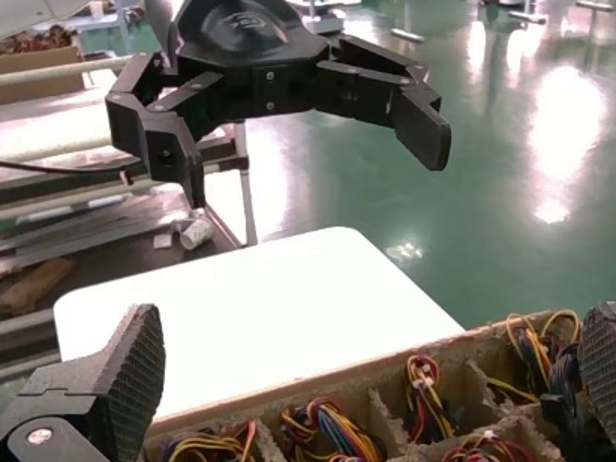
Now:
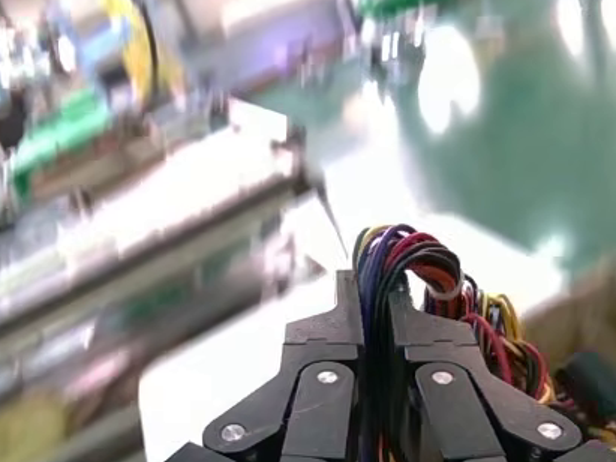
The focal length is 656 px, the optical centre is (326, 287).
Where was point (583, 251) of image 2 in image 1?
[440, 263]
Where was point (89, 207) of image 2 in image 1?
[6, 113]
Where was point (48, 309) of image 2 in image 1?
out of view
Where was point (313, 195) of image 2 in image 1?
[236, 168]
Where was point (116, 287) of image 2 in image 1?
[30, 203]
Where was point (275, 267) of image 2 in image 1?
[171, 213]
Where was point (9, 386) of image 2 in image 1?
out of view
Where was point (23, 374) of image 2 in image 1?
out of view
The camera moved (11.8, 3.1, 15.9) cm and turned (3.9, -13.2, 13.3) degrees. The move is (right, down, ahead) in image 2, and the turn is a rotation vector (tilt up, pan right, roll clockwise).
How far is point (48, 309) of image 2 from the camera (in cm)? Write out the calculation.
Match in image 1: out of view, so can't triangulate
Depth ~ 126.5 cm
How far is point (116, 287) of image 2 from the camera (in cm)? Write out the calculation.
Match in image 1: (30, 203)
Lens distortion: small
With the camera's turn undone = (30, 203) rotated by (-3.9, 13.2, -13.3) degrees = (192, 301)
Shift in x = 192 - 116 = 76 px
Pixels from centre = 192 - 326 = -134 px
Depth = (focal length * move right - pixels from centre * move ahead) / shift = (656 * 11.8 - (-134) * 15.9) / 76 = (7740.8 - (-2130.6)) / 76 = 9871.4 / 76 = 129.9 cm
